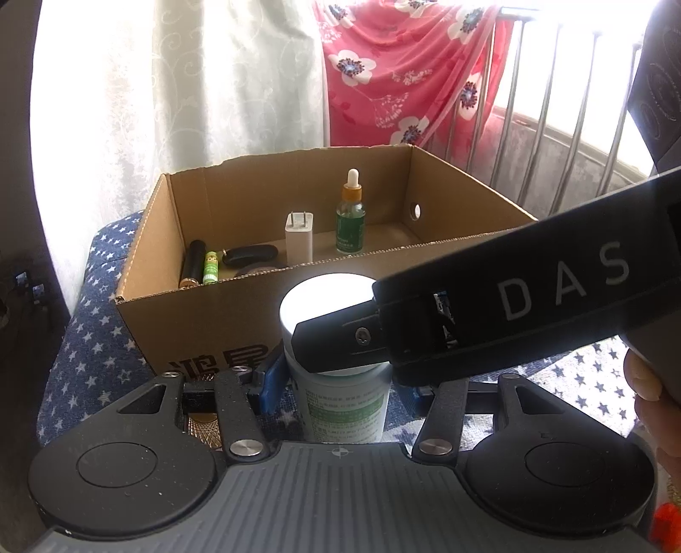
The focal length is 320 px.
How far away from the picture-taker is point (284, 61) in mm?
887

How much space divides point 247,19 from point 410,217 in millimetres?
922

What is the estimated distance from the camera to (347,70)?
1.221 m

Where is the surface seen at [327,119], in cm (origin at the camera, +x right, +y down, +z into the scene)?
(-5.8, -64.5, 116.2)

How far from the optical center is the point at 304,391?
0.385ft

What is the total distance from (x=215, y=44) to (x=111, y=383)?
3.070ft

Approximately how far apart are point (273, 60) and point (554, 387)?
1.131m

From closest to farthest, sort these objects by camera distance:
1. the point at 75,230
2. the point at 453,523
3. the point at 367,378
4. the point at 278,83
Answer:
1. the point at 453,523
2. the point at 367,378
3. the point at 75,230
4. the point at 278,83

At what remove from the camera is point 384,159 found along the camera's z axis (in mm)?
377

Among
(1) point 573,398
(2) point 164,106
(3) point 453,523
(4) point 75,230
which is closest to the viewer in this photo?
(3) point 453,523

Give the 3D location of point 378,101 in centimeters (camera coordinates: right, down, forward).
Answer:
(16.0, -79.5, 125.3)

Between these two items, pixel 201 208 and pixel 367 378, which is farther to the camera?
pixel 201 208

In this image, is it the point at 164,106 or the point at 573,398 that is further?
the point at 164,106

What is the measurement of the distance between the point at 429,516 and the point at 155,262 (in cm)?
24.4

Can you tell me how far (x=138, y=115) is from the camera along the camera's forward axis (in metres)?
0.454

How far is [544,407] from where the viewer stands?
0.072m

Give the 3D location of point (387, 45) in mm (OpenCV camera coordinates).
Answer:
(210, -1094, 1181)

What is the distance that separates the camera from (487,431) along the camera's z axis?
7.84 inches

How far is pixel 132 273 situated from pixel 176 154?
0.819 meters

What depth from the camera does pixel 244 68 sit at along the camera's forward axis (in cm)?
83.3

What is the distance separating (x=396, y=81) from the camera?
3.805 feet

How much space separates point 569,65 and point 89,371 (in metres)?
1.287

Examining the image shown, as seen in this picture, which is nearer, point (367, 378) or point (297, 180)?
point (367, 378)
